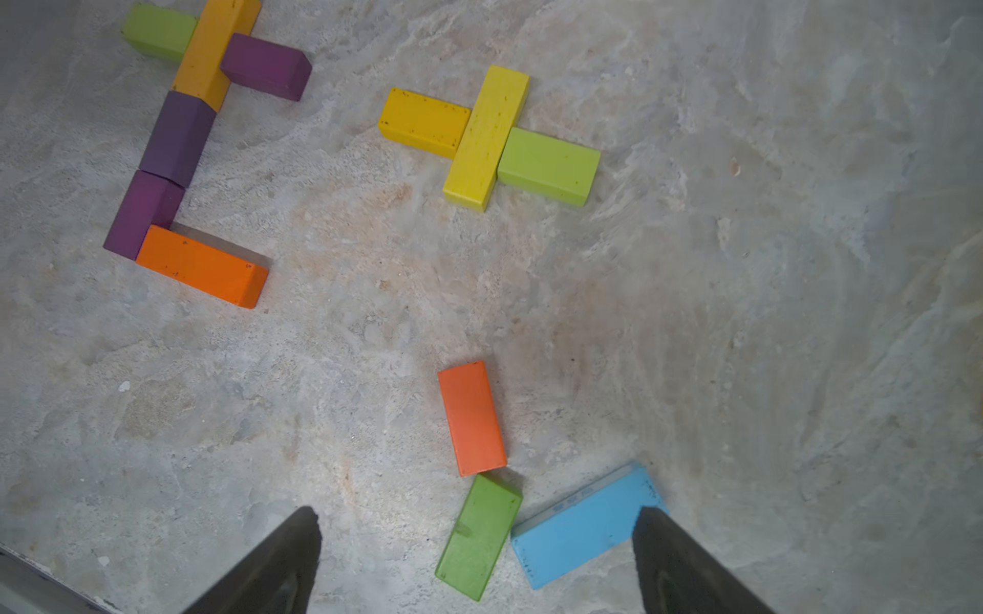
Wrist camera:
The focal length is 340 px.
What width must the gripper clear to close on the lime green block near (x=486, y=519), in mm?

approximately 30 millimetres

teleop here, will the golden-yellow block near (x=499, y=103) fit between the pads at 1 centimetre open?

nope

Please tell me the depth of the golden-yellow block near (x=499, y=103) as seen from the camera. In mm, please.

approximately 236 millimetres

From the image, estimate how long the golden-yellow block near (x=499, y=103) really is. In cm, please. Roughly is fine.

approximately 10 centimetres

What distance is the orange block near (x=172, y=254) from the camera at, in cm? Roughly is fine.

approximately 25 centimetres

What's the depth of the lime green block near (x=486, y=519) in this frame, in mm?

approximately 205 millimetres

